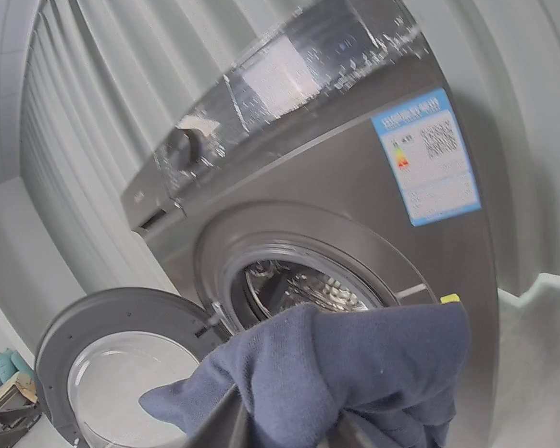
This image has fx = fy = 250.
depth of the point at <496, 170>
No need to be exact. Spell it out.
fifty-five centimetres
If you measured from the camera, how much farther would the point at <293, 283> be than the point at <125, 338>? No need to be exact. Spell it out.
thirty-five centimetres
What's the camera depth reading for the point at <122, 434>? No need to be exact. Spell it out.
thirty-seven centimetres
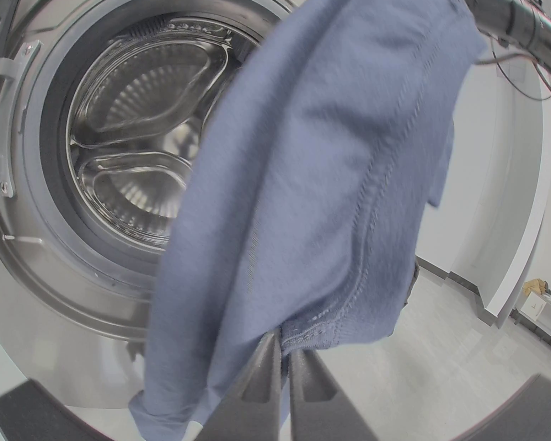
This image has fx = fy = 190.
depth of the point at <139, 141>
No need to be exact. Spell it out.
thirty-three centimetres
If you measured from the camera, how much farther would the point at <411, 345> be than the point at <134, 129>? No need to be exact. Spell it out.
twenty-three centimetres
What's the camera depth reading for the point at <151, 264>? No need to be exact. Spell it out.
eighteen centimetres
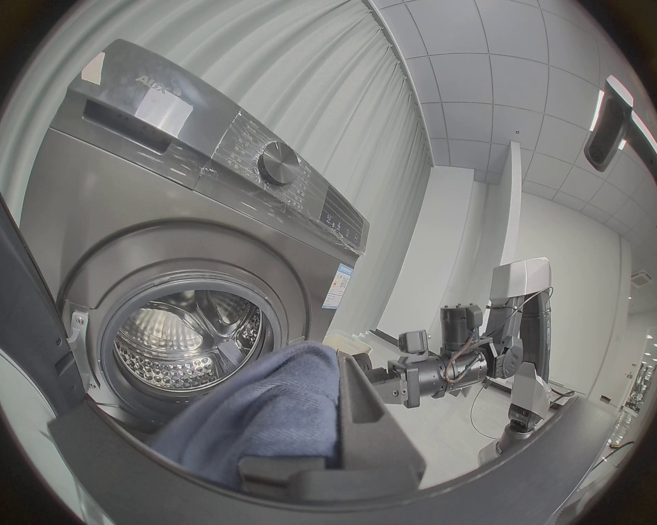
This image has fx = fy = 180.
depth of the point at <307, 183>
No need to be exact. Spell it out.
twenty-seven centimetres
If you measured from the camera, how much farther would the point at <463, 165> be than the point at <452, 358>? No need to be exact. Spell it out.
two hundred seven centimetres
What's the camera depth reading for the point at <249, 136>? No need to be exact. Spell it out.
eighteen centimetres
